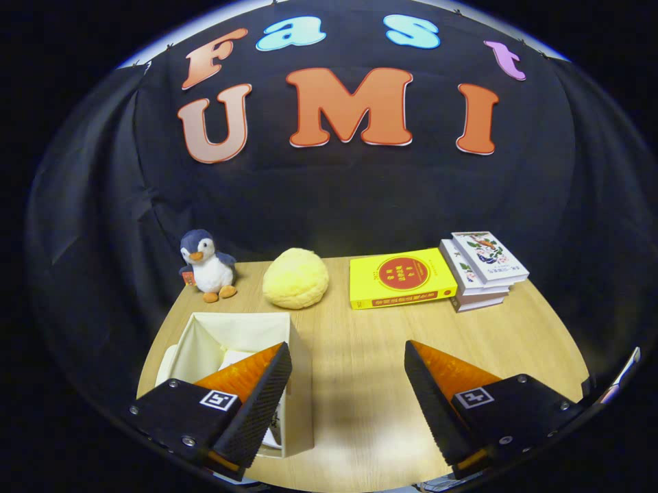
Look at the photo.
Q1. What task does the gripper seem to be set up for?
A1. It seems to be set up for picking up or tidying items on a table, perhaps into the box.

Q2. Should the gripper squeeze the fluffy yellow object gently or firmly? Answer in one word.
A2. Gently

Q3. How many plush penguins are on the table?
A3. There is one plush penguin on the table.

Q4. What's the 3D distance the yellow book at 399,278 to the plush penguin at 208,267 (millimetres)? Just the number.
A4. 512

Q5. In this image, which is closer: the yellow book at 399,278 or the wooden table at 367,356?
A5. wooden table

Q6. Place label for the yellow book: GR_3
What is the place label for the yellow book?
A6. The place label for the yellow book is GR_3.

